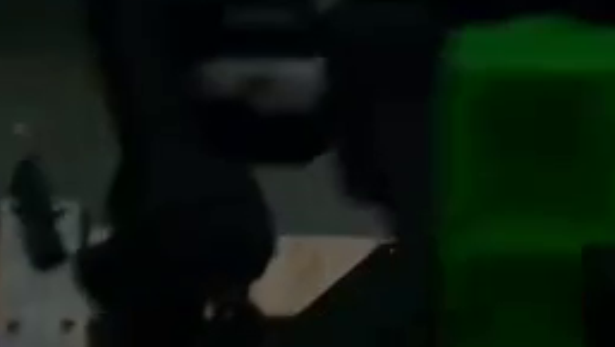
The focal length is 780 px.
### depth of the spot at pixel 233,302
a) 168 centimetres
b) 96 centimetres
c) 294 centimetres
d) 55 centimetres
d

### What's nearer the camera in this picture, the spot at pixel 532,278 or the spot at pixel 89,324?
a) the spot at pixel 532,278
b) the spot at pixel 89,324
a

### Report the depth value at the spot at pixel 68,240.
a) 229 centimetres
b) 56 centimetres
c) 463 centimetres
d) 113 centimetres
b

